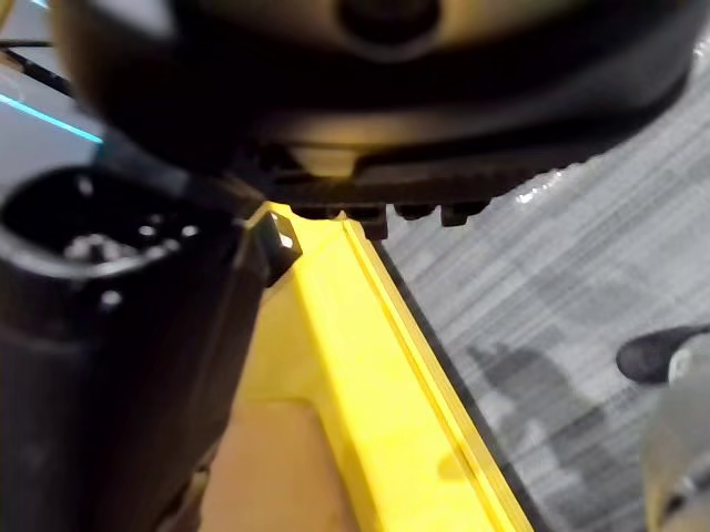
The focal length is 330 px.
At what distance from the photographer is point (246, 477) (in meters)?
0.34

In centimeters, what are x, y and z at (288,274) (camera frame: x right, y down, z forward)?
(-14.0, 0.4, 63.6)

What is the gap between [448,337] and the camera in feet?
2.15

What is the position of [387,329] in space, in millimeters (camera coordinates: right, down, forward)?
(37, 85, 498)

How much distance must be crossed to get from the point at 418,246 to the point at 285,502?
544 mm

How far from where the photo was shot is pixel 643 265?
52.7 centimetres

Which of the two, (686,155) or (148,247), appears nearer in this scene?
(148,247)

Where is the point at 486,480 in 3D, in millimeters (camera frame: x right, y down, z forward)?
(148, 249, 403)

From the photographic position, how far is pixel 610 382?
1.668ft

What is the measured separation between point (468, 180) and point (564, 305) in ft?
1.99

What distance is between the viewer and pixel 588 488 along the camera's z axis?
0.49 meters

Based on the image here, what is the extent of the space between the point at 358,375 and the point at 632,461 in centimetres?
40.4

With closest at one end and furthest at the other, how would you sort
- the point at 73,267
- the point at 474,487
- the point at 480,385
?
the point at 73,267 < the point at 474,487 < the point at 480,385

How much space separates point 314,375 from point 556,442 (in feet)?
1.28

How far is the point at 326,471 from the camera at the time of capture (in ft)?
1.38

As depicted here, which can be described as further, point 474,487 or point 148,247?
point 474,487

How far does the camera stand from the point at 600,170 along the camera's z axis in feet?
1.96

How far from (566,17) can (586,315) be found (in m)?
0.62

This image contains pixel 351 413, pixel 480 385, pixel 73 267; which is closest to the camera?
pixel 73 267

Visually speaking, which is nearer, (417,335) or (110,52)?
(110,52)

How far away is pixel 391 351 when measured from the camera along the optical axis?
1.601 ft

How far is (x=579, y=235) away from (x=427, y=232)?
0.29 meters

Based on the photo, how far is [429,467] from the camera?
42.5cm
